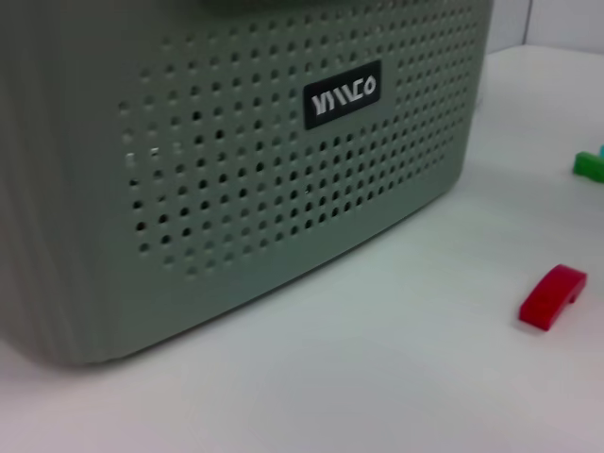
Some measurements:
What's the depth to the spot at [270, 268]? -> 30.0cm
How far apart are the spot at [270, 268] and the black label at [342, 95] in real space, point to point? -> 9.6cm
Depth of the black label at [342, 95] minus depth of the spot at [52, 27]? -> 10.1cm
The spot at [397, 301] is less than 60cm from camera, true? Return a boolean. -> True
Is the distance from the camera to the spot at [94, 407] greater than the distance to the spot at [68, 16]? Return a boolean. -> True
